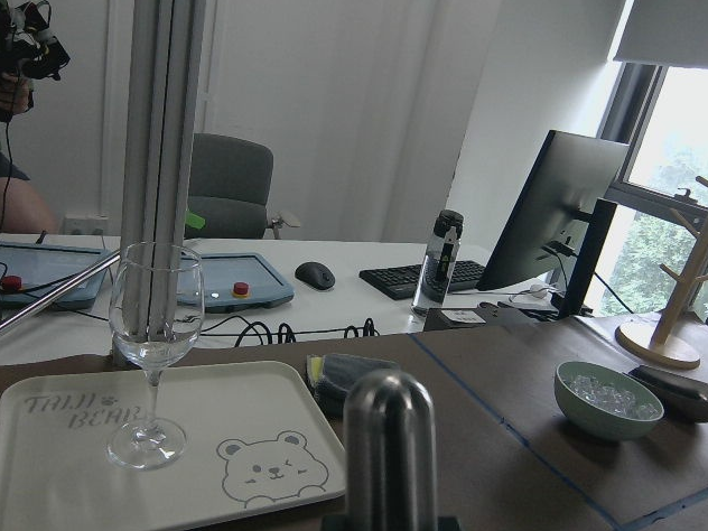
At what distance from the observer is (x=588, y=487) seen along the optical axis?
0.574 m

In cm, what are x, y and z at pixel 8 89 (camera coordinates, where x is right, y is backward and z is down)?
(-75.0, -112.6, -38.3)

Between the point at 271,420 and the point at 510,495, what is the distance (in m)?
0.263

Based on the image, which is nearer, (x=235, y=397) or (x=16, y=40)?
(x=235, y=397)

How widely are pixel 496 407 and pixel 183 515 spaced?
422 mm

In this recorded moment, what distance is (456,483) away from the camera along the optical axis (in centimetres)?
53.8

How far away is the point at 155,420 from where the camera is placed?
1.661 ft

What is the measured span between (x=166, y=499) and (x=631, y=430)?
525mm

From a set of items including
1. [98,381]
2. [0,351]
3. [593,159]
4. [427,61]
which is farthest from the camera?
[427,61]

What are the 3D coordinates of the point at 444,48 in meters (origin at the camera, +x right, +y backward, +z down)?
(0.394, -2.282, -0.948)

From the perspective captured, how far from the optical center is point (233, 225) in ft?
7.232

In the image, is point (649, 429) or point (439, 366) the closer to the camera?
point (649, 429)

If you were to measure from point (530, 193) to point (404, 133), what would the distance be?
64.57 inches

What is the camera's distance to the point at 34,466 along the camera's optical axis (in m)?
0.447

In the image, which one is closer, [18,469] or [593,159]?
[18,469]

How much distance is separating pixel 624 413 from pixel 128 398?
597 mm

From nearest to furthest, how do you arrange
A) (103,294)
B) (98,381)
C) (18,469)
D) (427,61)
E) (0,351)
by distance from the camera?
(18,469)
(98,381)
(0,351)
(103,294)
(427,61)

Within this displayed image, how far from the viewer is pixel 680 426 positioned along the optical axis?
742mm

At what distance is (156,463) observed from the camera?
1.564 feet

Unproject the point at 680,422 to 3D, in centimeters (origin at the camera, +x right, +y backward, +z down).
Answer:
(47.4, -75.2, 22.9)

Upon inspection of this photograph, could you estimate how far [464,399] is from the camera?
0.694m

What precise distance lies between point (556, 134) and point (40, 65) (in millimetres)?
1002

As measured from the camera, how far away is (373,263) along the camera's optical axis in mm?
1449
